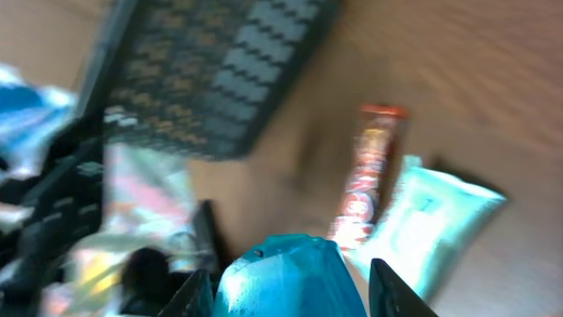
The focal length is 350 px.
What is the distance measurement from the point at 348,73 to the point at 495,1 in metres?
0.18

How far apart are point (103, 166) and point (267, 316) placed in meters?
0.29

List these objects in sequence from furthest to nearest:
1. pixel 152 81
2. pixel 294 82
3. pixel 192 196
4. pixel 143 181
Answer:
pixel 143 181
pixel 192 196
pixel 294 82
pixel 152 81

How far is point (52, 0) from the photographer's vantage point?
2.225ft

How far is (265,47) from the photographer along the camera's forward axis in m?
0.51

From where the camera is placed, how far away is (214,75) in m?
0.50

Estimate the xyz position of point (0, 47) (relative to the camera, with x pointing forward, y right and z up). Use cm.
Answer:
(68.4, -55.0, 21.8)

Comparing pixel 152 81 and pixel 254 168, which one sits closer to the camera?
pixel 152 81

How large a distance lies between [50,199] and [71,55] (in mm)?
567

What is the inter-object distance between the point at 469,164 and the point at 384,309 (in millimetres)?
278

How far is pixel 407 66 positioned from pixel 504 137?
144mm

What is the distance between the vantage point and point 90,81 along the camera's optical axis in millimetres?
432

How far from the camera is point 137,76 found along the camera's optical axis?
1.482ft

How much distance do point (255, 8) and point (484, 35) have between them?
277 millimetres

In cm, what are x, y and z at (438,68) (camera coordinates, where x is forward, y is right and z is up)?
(36.2, 16.1, 9.2)

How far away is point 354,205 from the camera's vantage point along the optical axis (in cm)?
37.2

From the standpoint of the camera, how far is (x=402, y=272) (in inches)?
11.62

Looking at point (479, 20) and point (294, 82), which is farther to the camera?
point (294, 82)

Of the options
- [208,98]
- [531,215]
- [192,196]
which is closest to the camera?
[531,215]

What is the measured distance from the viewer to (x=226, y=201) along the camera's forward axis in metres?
0.65

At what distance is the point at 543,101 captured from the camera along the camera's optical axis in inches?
10.75

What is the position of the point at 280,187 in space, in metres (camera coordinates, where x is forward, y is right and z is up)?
(0.523, -0.002, -0.044)

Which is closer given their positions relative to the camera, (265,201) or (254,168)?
(265,201)
